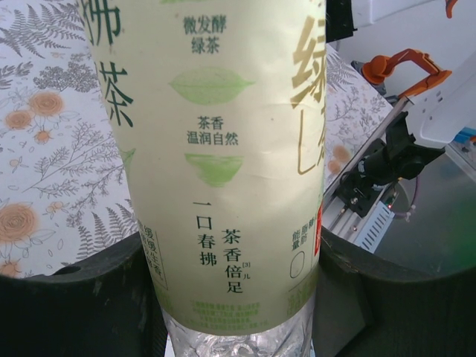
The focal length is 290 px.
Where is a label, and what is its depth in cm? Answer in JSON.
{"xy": [213, 83], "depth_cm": 5.5}
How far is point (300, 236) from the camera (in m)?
0.08
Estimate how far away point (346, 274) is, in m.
0.08
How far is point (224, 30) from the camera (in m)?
0.05
